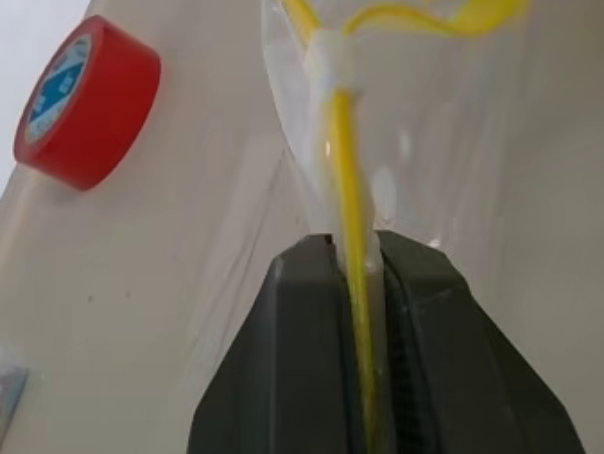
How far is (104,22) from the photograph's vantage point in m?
0.433

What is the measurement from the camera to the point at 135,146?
426 millimetres

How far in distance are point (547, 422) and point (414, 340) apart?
1.4 cm

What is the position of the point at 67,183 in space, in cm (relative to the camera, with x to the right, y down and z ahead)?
(-15.0, -2.8, 44.9)

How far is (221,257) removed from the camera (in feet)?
0.975

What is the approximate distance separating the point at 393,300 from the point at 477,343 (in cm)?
1.1

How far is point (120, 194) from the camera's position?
16.15 inches

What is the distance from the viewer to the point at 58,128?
41.1 cm

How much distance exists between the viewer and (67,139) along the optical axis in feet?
1.363

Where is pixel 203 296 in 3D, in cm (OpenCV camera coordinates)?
(-4.1, 2.9, 29.4)

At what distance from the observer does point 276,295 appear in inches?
2.94

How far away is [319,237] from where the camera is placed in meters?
0.086

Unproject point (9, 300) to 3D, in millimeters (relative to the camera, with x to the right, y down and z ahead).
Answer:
(-198, 50, 478)

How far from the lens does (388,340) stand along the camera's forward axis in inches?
3.06
